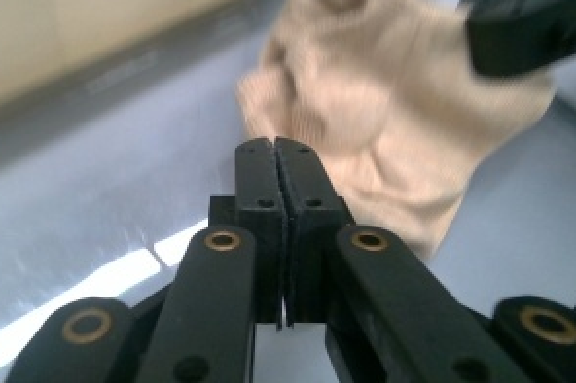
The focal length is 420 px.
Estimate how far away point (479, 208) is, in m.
0.151
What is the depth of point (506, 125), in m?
0.121
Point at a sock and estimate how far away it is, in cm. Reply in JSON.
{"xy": [359, 100], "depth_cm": 12.3}
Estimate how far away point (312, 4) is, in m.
0.123
